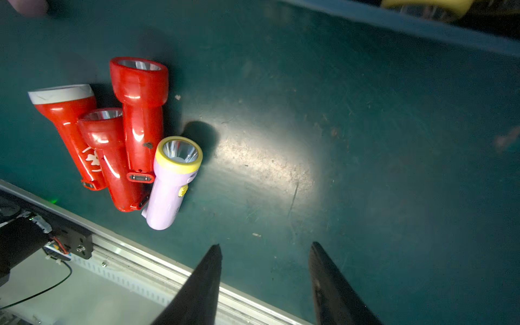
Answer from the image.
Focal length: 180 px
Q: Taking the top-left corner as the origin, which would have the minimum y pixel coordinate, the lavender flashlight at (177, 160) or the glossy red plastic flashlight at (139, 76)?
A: the glossy red plastic flashlight
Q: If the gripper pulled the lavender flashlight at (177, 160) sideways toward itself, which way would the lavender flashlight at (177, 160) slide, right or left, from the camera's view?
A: right
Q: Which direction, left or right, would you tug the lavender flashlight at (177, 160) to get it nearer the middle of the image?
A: right
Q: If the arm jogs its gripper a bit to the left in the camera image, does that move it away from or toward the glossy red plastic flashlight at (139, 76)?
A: toward
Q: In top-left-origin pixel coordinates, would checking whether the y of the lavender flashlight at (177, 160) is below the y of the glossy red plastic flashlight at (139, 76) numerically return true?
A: no
